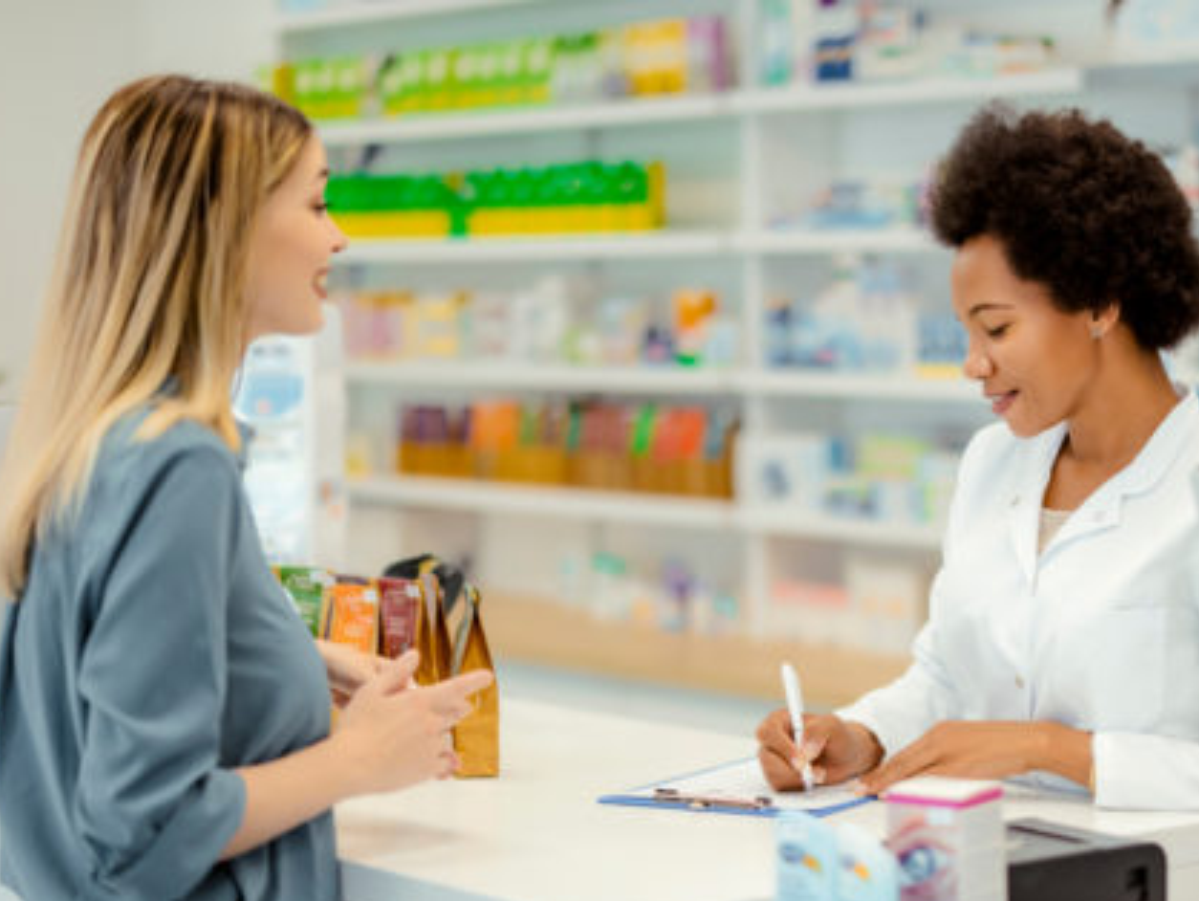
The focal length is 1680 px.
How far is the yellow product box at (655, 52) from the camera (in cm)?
523.4
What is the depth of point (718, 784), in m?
1.96
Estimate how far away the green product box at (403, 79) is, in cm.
585.9
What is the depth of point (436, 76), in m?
5.77
